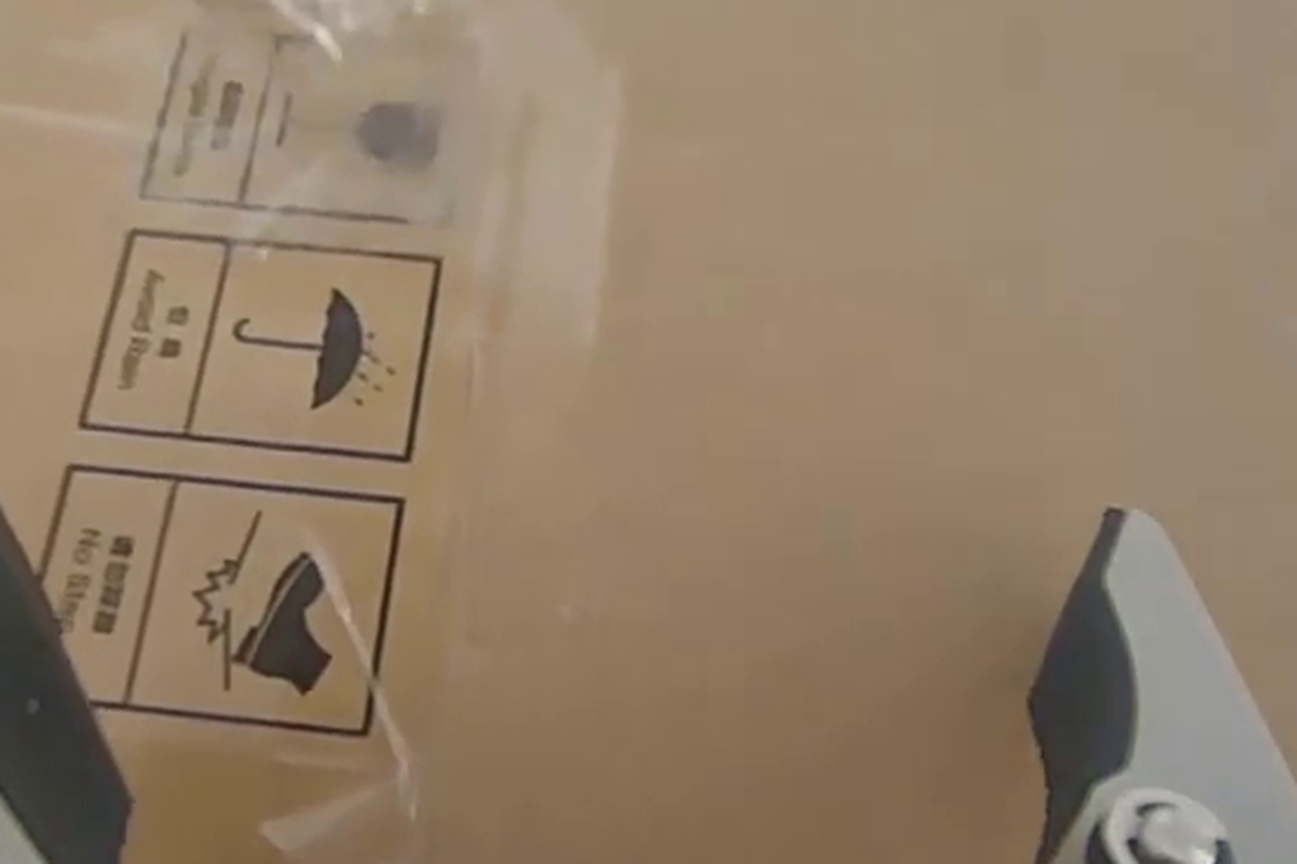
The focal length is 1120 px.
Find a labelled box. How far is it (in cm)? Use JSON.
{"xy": [254, 598], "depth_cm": 15.0}
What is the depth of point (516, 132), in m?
0.174
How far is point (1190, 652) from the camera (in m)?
0.100
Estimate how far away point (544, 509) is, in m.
0.151
